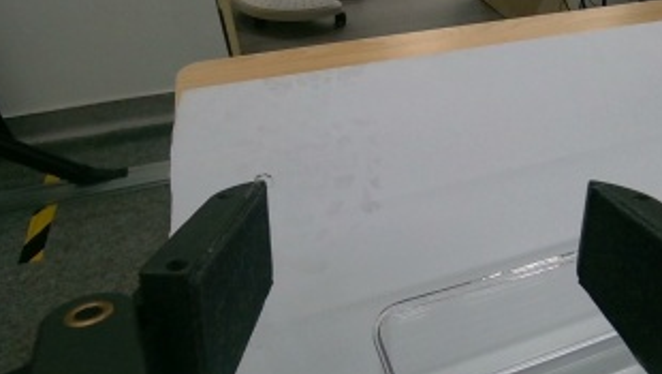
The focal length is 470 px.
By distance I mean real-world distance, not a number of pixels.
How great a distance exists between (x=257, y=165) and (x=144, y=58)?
1197mm

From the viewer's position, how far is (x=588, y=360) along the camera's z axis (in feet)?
0.666

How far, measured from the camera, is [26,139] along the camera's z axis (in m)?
1.443

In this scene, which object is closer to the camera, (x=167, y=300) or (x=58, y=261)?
(x=167, y=300)

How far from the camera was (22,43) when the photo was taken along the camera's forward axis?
1277mm

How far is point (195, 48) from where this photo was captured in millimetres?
1389

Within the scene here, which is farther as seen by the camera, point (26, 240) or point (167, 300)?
point (26, 240)

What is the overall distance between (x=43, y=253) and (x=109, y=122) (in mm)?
485

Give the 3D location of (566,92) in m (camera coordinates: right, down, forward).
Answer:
(0.200, -0.080, 0.374)

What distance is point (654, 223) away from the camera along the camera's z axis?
76 mm

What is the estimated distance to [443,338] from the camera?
8.67 inches

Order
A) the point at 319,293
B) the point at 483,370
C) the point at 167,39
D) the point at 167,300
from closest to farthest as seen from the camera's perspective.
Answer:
the point at 167,300
the point at 483,370
the point at 319,293
the point at 167,39

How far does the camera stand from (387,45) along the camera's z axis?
1.597 feet

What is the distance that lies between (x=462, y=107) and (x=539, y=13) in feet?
5.252

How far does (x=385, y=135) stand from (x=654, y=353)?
0.280 metres

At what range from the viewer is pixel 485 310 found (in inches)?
9.02

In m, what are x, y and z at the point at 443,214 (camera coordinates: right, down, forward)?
(0.070, 0.017, 0.281)

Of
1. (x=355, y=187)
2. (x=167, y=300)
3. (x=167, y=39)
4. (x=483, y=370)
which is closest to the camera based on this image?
(x=167, y=300)

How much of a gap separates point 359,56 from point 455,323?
0.323 m

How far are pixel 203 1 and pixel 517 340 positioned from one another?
1.316m

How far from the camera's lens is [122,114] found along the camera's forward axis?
4.780 feet

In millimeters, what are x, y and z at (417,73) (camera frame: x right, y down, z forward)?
(78, -102, 411)

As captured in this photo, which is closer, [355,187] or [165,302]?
[165,302]
